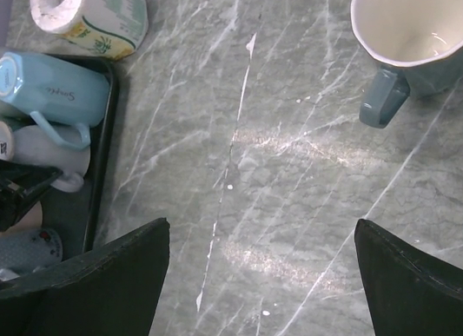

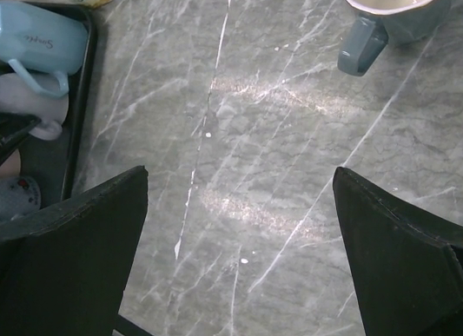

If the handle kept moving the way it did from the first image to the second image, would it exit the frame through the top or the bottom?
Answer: the top
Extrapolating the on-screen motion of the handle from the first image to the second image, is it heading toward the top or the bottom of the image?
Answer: the top
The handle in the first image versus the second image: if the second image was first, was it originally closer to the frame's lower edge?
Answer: no
